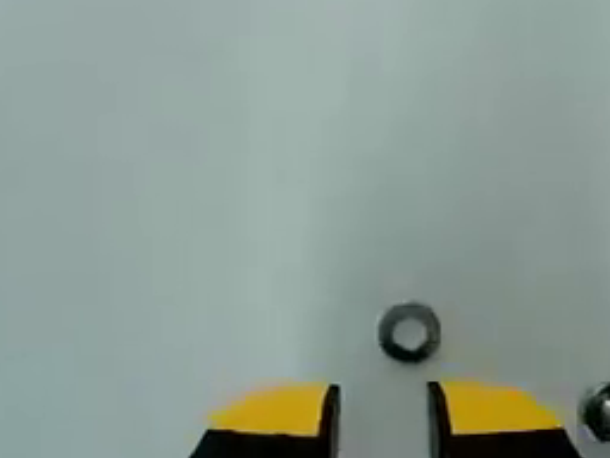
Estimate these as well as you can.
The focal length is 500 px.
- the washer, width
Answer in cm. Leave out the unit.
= 1.9
